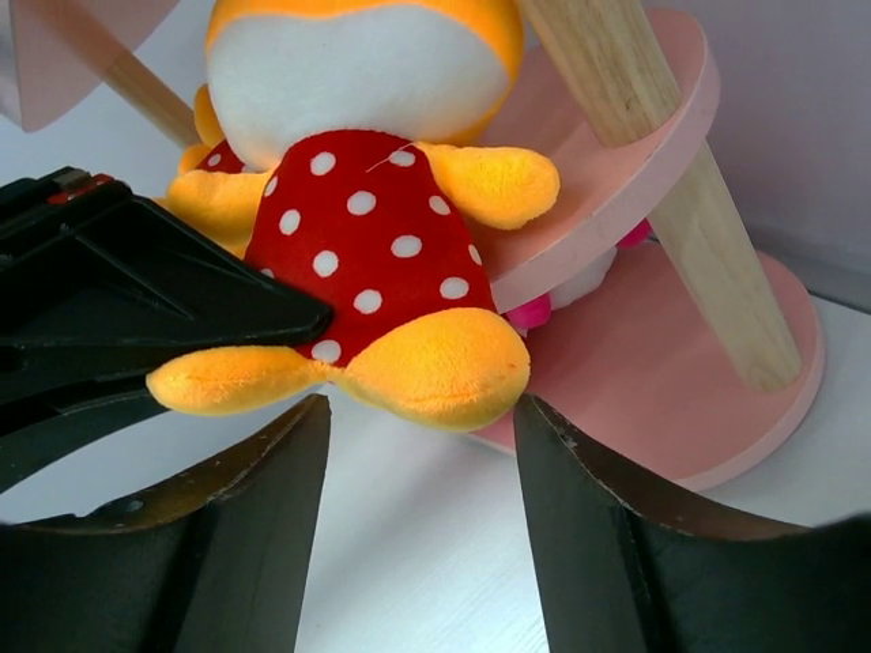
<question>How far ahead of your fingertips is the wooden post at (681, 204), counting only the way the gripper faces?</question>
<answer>7.9 centimeters</answer>
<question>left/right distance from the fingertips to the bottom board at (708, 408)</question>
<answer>14.9 centimeters right</answer>
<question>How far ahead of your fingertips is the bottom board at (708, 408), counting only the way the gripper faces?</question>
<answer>6.8 centimeters</answer>
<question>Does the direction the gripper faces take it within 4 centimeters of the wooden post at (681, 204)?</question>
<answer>no</answer>
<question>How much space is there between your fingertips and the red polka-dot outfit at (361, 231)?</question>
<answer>5.3 centimeters</answer>
